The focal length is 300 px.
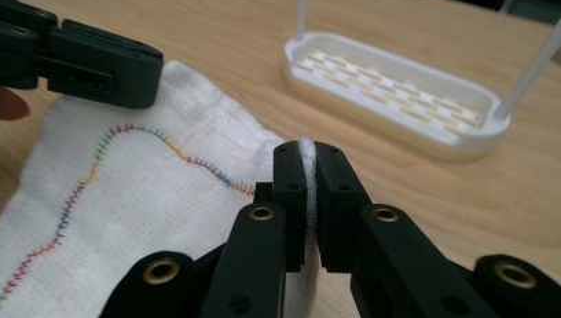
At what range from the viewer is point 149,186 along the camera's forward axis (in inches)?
4.26

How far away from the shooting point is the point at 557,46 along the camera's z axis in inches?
6.08

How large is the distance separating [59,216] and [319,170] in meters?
0.094

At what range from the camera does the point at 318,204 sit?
0.294 ft

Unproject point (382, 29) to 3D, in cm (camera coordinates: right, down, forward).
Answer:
(11.5, -14.5, 33.3)

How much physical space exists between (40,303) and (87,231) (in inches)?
0.92

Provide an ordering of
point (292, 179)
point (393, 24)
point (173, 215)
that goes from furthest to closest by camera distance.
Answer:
point (393, 24) > point (173, 215) > point (292, 179)

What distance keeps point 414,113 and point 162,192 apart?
0.179 metres

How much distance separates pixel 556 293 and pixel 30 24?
184mm

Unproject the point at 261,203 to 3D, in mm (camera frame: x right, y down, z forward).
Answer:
(-5, 11, 75)

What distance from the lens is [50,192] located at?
0.111 metres

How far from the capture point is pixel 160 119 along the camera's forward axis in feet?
0.411

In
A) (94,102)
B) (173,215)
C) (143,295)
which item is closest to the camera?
(143,295)

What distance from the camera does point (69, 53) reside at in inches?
3.89

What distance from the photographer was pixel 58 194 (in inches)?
4.34

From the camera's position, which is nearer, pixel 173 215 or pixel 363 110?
pixel 173 215

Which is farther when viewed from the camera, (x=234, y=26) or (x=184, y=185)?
(x=234, y=26)

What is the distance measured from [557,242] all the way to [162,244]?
0.199 meters

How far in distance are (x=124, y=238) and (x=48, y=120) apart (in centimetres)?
6.8

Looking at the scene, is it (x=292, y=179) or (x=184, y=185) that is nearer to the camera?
(x=292, y=179)

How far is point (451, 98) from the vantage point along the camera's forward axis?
0.735 ft

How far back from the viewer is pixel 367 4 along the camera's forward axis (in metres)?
0.382

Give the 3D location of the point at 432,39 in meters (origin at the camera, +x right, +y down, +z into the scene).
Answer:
(0.166, -0.130, 0.323)
